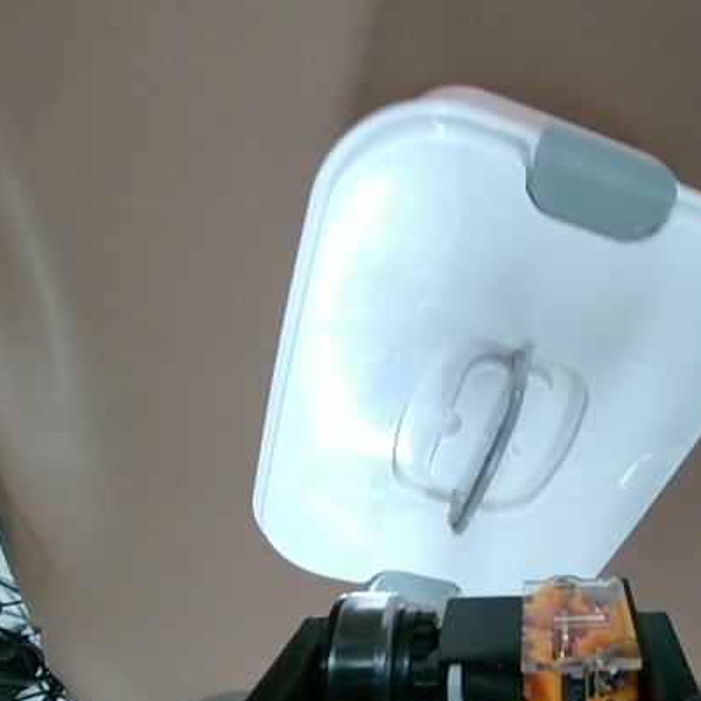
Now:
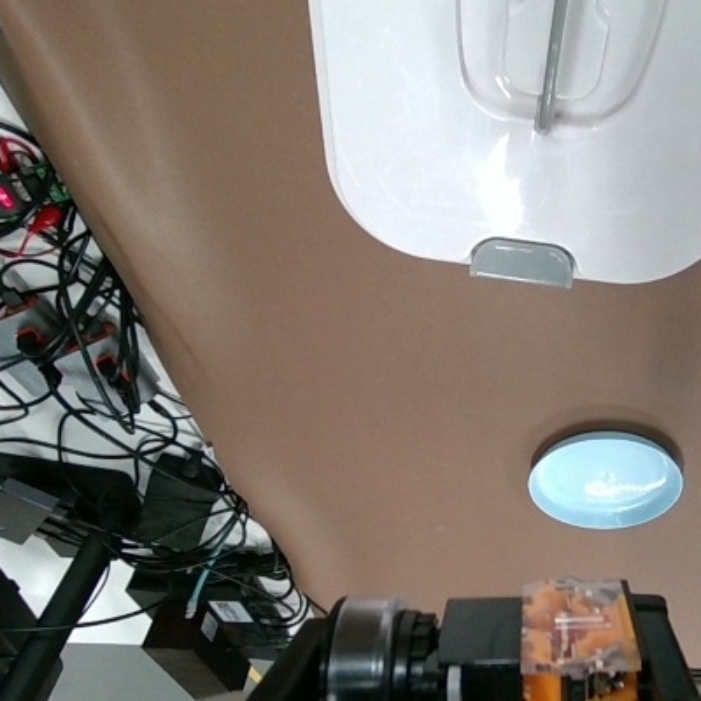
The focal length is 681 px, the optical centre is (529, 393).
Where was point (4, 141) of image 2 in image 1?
out of view
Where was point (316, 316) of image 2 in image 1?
[193, 537]
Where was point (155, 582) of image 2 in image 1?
out of view
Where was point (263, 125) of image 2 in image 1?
[182, 388]
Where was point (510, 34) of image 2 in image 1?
[440, 452]
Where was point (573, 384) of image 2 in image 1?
hidden
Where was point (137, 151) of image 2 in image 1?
[41, 387]
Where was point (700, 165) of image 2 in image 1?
[576, 546]
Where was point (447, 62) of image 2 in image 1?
[383, 461]
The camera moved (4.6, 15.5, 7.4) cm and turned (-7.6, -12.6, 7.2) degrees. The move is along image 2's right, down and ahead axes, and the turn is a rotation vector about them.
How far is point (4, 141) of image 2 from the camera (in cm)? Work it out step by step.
In image 1: out of view, so can't triangulate
Depth by eye ~ 54.8 cm
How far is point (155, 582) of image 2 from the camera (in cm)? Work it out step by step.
In image 1: out of view, so can't triangulate
Depth by eye ~ 101.0 cm
